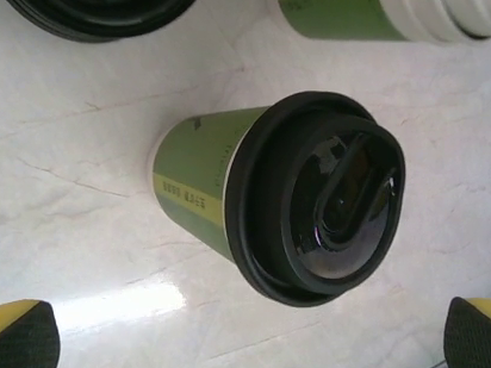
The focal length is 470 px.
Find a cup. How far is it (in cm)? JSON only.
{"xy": [290, 187], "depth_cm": 16.5}
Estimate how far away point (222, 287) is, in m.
0.301
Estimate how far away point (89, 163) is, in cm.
24.4
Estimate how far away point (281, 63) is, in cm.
31.4
